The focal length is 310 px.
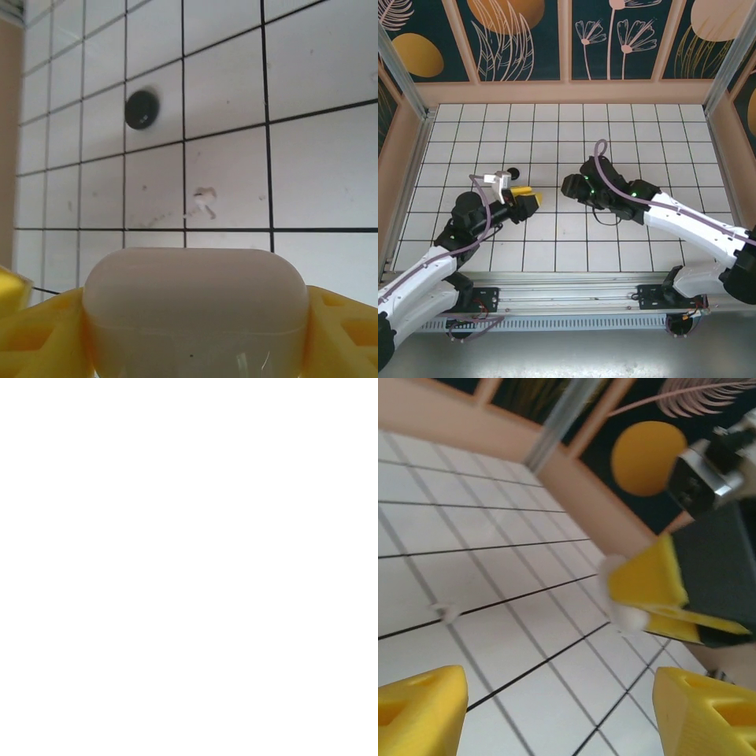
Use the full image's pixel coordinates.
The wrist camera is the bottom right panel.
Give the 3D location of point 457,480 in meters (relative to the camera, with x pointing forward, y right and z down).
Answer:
(0.586, -0.210, -0.166)

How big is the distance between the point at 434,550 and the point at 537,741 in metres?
0.269

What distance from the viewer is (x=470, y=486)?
1.967 feet

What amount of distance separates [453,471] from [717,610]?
58.5 cm

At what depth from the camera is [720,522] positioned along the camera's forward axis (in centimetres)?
14.4

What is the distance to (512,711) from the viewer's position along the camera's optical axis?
0.321 m

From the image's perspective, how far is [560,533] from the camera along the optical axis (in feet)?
2.314

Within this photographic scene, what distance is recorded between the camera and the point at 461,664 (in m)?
0.322

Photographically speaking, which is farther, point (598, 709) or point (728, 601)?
point (598, 709)

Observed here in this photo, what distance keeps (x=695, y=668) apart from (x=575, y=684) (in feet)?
1.180

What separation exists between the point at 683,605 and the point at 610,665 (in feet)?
1.208

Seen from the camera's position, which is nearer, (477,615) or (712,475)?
(712,475)

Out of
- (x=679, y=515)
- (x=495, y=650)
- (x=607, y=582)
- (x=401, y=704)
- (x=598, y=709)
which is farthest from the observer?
(x=679, y=515)

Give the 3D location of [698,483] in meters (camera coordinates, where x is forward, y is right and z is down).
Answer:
(0.204, 0.085, -0.054)

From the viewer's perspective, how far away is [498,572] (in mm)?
469

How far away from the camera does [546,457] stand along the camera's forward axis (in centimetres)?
89.2

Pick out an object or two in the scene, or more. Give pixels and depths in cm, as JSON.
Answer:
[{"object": "white earbud", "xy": [446, 611], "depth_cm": 34.7}]

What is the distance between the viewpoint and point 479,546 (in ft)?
1.581
